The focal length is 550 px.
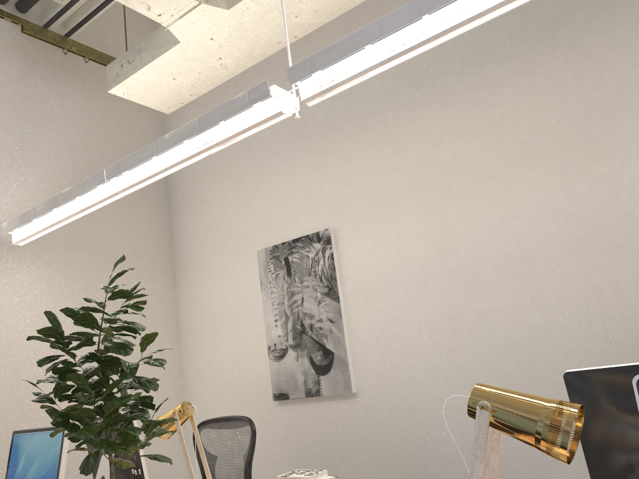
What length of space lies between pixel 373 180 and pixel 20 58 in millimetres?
2974

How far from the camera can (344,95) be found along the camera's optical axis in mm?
4160

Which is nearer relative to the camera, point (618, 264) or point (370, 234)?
point (618, 264)

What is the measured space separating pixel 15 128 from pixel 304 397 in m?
2.98

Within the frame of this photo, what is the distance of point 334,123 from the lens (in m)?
4.19

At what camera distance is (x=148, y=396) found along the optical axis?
79.4 inches

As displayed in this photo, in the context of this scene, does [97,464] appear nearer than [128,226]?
Yes

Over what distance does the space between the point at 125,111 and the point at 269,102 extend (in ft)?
10.5

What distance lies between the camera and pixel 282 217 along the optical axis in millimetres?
4402

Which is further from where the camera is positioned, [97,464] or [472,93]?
[472,93]

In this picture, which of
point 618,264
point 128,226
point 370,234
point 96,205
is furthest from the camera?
point 128,226

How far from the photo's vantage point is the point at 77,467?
157 inches

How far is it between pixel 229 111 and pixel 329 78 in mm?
497

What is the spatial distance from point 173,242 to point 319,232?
1.74m

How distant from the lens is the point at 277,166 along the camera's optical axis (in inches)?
177

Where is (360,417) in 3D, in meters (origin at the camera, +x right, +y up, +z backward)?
(0.28, -1.16, -3.79)

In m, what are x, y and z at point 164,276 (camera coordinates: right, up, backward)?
(-1.41, -0.26, -5.02)

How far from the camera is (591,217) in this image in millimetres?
3057

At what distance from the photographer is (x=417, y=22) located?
1.99 metres

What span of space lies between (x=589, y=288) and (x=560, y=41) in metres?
1.46

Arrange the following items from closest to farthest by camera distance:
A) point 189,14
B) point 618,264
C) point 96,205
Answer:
point 189,14 → point 618,264 → point 96,205

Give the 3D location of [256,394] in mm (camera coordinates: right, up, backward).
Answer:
(-496, -1158, -4373)

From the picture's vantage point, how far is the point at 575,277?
307cm
